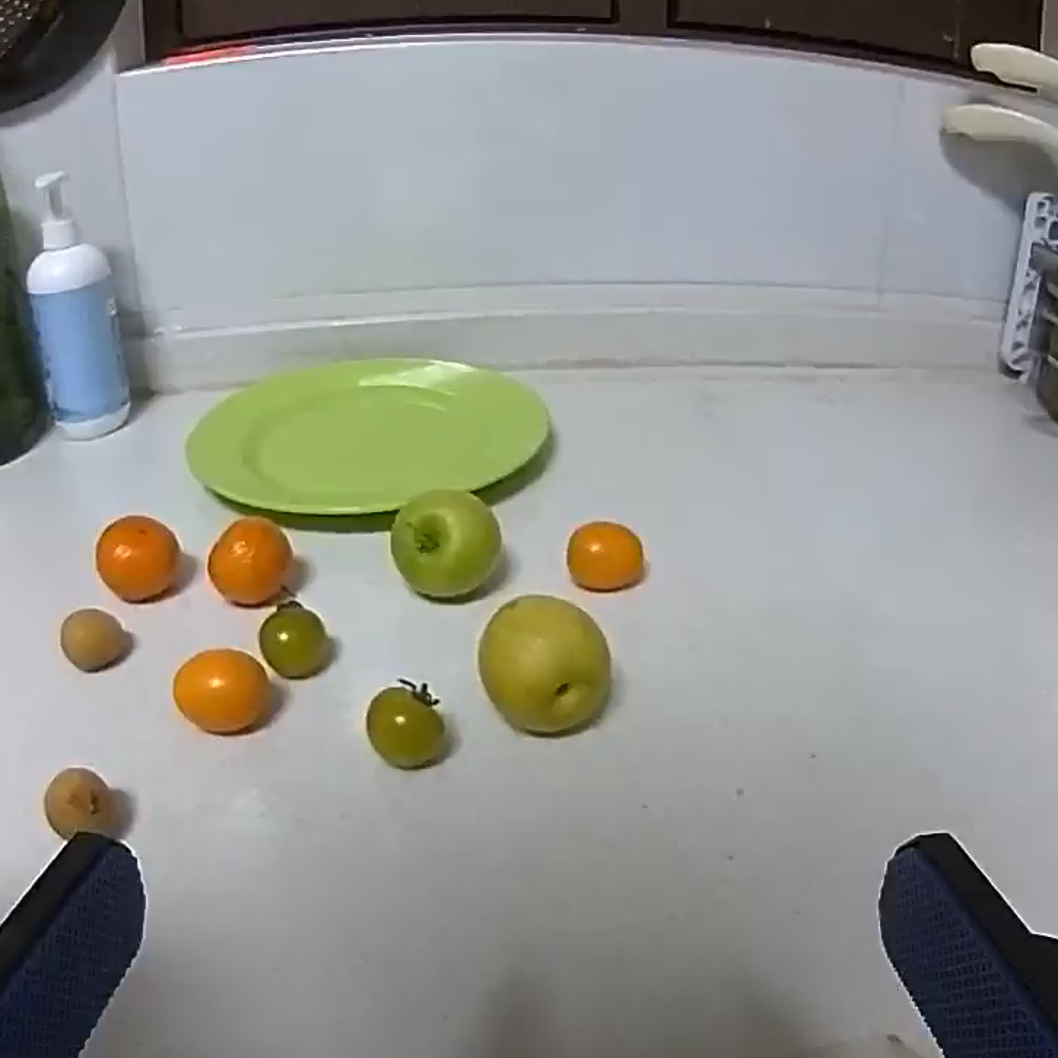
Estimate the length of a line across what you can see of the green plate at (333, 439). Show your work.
Physical span ≈ 22.0 cm
Edge pixels: (186, 443), (548, 430)
Span in pixels = √((548 - 186)² + (443 - 430)²) = 362 px
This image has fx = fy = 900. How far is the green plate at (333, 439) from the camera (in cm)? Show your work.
Depth = focal length · physical span / span in pixels = 900 · 22.0 / 362 = 54.7 cm
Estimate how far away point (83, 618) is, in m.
0.363
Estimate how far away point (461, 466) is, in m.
0.509
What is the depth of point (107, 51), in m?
0.516
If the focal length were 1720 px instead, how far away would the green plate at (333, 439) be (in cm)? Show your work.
Depth = focal length · physical span / span in pixels = 1720 · 22.0 / 362 = 104.5 cm
